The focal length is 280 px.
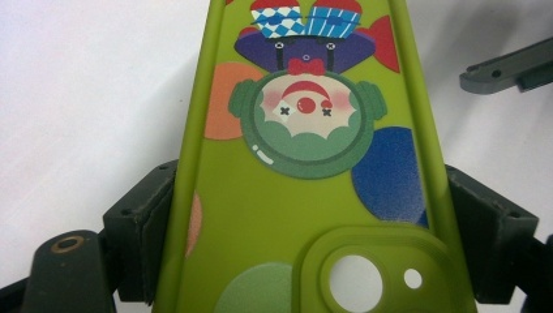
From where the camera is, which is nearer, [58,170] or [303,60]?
[303,60]

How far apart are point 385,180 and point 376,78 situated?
3.2 cm

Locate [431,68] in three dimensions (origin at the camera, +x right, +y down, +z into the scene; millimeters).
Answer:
(100, -57, 182)

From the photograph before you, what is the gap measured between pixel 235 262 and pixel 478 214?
0.056 metres

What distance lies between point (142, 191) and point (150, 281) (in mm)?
21

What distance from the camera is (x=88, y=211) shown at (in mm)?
145

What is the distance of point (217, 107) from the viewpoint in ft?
0.266

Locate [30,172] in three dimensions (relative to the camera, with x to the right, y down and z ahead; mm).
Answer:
(-133, 9, 151)

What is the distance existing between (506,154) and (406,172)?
137 mm

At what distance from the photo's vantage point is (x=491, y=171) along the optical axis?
16.0 centimetres

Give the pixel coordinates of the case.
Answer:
(307,189)

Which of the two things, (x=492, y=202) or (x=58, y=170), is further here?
(x=58, y=170)

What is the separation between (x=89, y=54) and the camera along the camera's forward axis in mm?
177

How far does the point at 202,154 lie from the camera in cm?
7.5

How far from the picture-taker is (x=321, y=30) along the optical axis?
9.2cm

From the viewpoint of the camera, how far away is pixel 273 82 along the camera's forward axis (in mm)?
84

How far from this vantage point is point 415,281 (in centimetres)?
6.0

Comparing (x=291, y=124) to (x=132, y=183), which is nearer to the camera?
(x=291, y=124)
